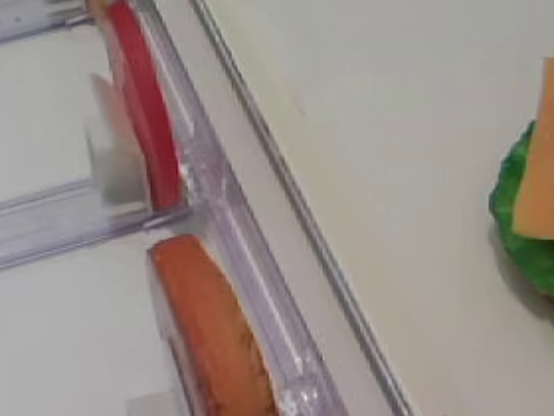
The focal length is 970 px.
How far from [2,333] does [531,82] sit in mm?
260

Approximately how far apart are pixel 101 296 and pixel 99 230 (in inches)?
1.31

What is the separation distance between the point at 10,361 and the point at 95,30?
0.189 metres

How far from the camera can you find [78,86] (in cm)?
45.7

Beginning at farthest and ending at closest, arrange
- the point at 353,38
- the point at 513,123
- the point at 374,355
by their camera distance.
the point at 353,38 → the point at 513,123 → the point at 374,355

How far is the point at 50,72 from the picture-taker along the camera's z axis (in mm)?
462

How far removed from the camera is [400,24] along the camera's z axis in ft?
1.581

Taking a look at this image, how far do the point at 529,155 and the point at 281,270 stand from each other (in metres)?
0.103

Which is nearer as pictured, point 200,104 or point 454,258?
point 454,258

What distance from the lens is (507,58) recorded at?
466 mm

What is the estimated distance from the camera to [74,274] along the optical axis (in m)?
0.388

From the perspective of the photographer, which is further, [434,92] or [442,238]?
[434,92]

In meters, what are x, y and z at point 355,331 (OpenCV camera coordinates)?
(0.030, 0.047, 0.372)

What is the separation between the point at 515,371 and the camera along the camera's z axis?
1.194ft

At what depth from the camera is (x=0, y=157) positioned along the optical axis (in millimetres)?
427

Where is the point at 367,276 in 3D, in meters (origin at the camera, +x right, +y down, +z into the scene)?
(0.036, 0.027, 0.390)

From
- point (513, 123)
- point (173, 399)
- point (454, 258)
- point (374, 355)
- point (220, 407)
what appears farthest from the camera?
point (513, 123)

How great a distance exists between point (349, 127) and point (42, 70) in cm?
15.0

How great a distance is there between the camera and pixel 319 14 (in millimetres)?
487

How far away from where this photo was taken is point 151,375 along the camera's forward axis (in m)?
0.359

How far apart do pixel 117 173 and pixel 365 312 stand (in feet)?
0.368

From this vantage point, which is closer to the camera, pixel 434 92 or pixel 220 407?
pixel 220 407

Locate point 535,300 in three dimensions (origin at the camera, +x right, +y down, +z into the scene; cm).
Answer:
(9.9, 3.6, 38.3)
